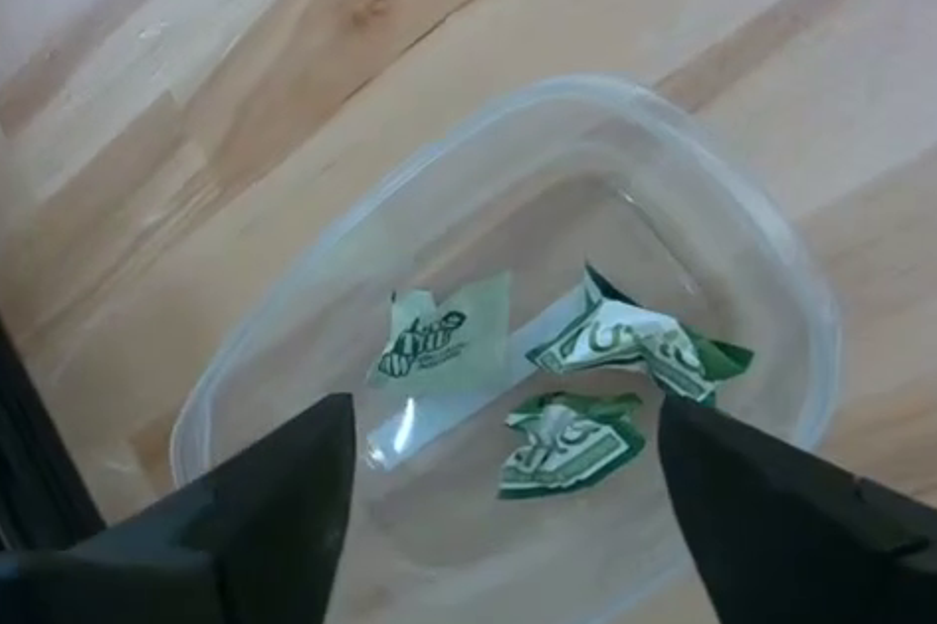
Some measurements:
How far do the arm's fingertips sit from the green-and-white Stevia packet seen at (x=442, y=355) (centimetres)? Approximately 7.5 centimetres
